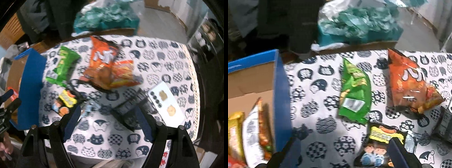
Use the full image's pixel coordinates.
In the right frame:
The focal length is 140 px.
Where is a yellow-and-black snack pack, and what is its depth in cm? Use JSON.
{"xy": [381, 146], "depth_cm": 22.0}
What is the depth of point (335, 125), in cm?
25.8
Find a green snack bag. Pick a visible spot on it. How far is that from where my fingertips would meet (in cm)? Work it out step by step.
Where the fingertips would meet: at (343, 137), depth ≈ 13.1 cm
Green snack bag: at (356, 89), depth ≈ 25.3 cm
Ahead = object depth - fingertip depth = 25.3 - 13.1 = 12.2 cm
Right of the fingertips ≈ 2.3 cm
Down from the fingertips ≈ -5.7 cm
Straight-line distance = √(ahead² + right² + down²) = √(12.2² + 2.3² + (-5.7)²) = 13.7 cm
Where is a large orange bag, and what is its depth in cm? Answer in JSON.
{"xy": [408, 82], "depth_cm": 27.3}
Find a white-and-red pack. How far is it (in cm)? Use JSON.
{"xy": [256, 134], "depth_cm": 18.9}
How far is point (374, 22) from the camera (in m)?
0.417
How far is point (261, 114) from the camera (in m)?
0.214
